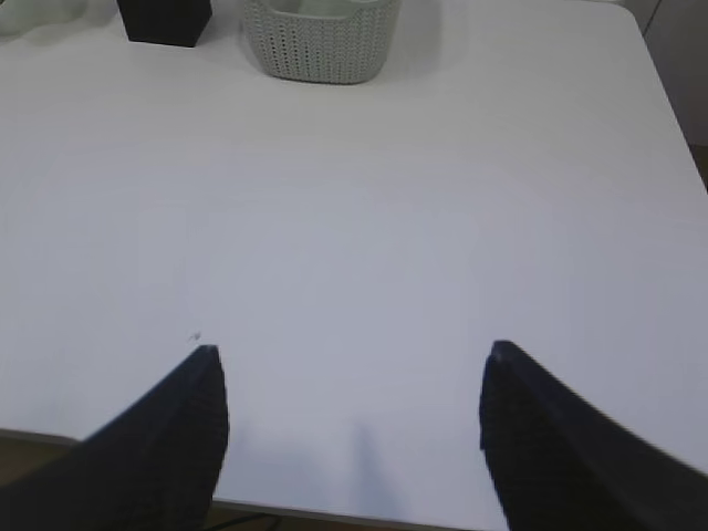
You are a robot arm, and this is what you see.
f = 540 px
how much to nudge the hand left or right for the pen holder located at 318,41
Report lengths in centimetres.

left by 2.2

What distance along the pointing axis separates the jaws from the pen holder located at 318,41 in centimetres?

42.6

